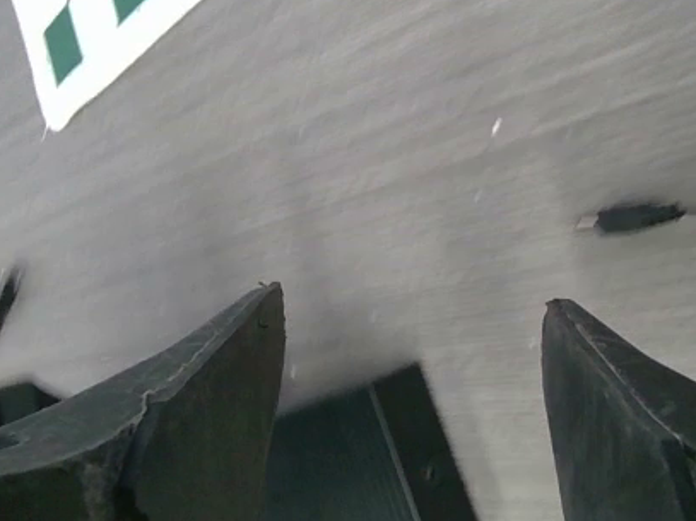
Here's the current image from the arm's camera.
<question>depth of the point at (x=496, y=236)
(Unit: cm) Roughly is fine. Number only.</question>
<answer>25</answer>
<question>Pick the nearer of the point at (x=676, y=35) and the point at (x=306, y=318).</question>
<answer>point at (x=676, y=35)</answer>
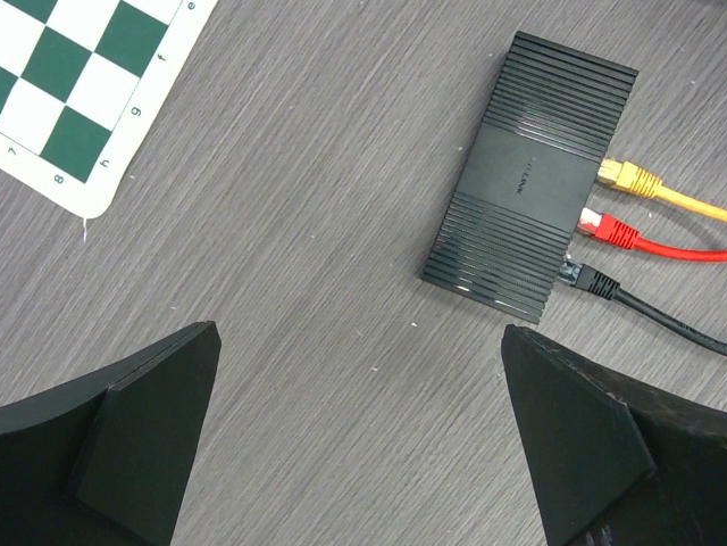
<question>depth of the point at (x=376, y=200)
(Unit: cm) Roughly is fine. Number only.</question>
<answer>29</answer>
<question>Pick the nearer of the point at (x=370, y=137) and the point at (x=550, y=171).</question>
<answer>point at (x=550, y=171)</answer>
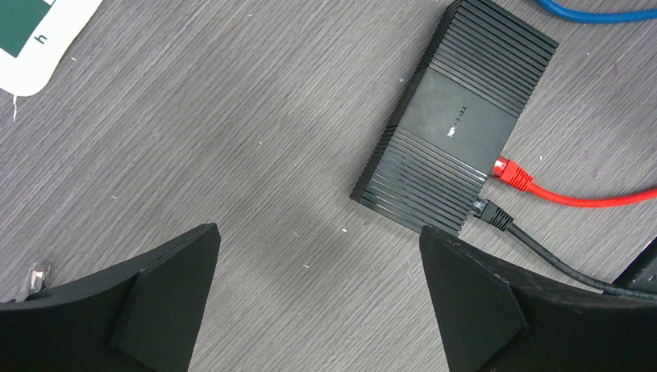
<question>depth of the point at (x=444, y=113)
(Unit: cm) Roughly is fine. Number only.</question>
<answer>20</answer>
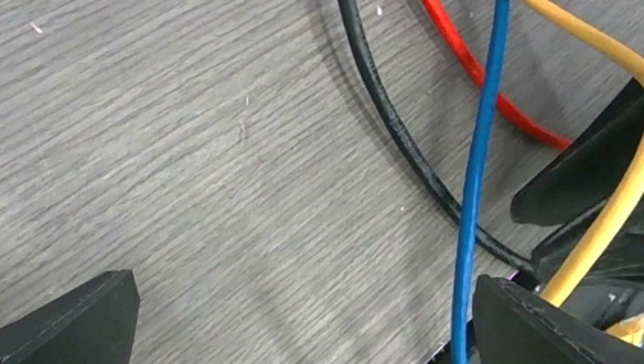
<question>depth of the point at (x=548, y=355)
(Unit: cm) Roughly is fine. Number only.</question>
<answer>10</answer>
